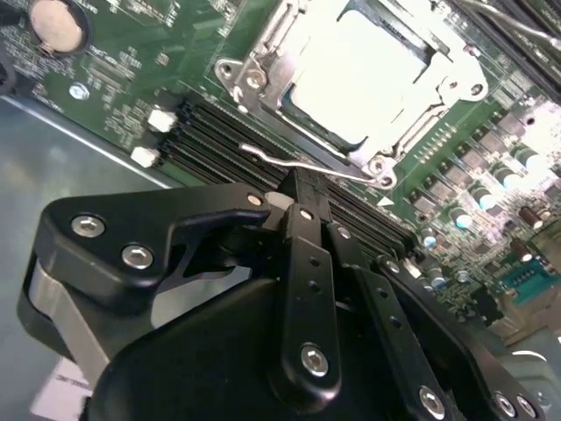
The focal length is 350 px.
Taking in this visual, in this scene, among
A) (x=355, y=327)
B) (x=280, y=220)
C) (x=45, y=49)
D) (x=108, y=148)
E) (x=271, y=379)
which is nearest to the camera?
(x=271, y=379)

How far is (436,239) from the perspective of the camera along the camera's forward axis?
19.6 cm

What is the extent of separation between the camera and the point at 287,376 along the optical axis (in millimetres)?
60

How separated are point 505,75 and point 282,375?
0.157 meters

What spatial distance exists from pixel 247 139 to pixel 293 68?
0.132ft

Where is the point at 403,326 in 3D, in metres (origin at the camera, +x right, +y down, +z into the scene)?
(0.031, 0.030, 0.087)

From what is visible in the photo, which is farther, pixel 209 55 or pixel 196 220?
pixel 209 55

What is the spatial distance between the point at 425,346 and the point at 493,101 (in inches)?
4.57

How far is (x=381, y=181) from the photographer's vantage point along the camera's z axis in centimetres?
17.9

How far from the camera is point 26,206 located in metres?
0.190

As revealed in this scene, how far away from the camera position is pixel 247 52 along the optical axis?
14.9cm

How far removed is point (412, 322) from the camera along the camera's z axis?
0.106 m

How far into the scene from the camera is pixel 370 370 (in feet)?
0.253

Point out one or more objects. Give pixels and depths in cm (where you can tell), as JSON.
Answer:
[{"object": "thin wire lever", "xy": [308, 166]}, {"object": "cpu", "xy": [365, 74], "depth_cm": 14.4}]

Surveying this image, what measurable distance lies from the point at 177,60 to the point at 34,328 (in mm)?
119

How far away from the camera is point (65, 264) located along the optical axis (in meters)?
0.068

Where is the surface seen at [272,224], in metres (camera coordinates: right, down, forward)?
(-0.002, 0.006, 0.120)

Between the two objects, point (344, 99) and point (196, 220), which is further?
point (344, 99)
